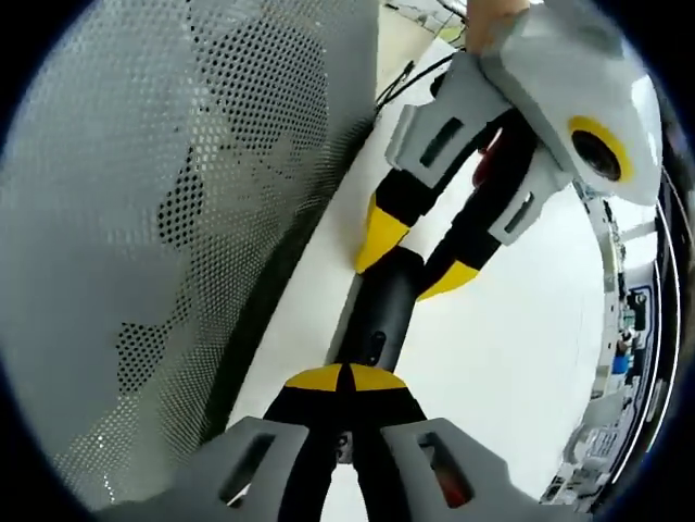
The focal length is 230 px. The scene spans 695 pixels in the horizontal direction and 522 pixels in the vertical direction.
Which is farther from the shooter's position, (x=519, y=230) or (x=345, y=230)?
(x=345, y=230)

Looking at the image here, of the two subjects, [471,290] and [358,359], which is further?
[471,290]

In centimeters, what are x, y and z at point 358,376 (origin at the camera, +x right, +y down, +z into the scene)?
(0.6, 5.1, 9.2)

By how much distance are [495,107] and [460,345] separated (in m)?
0.173

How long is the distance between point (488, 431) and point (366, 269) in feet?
0.770

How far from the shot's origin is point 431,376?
15.3 centimetres

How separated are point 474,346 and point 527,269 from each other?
5.54 inches

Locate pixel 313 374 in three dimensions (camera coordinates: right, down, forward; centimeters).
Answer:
(-1.4, 5.1, 9.3)

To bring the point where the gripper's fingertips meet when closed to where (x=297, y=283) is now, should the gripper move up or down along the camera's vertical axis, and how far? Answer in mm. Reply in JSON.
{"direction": "up", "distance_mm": 42}

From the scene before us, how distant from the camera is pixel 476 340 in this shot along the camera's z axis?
0.173 meters

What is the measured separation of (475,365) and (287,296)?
0.569 ft

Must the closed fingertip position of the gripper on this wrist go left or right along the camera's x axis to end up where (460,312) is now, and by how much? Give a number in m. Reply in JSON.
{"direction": "right", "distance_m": 0.086}

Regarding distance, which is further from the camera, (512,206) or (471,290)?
(471,290)

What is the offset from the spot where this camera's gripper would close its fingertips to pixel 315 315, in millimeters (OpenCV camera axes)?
(-29, -23, 7)

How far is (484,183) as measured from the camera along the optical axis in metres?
0.110

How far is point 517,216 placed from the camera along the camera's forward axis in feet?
0.324

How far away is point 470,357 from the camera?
0.168 metres

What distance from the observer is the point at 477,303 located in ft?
0.590

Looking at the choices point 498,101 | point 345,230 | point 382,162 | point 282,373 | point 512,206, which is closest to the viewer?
point 498,101

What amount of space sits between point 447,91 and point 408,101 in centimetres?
17.9

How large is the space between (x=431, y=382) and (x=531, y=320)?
0.178 m

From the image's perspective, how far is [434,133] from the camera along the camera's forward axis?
3.13 inches

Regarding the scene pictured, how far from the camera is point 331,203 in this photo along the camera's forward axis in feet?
0.490

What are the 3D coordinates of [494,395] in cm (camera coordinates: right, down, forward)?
(15.7, 14.0, 17.2)

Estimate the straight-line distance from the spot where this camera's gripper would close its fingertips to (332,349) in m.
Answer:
0.020

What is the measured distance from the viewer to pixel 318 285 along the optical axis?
5.45 inches

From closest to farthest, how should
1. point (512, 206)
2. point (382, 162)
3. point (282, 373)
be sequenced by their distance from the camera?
point (512, 206), point (282, 373), point (382, 162)
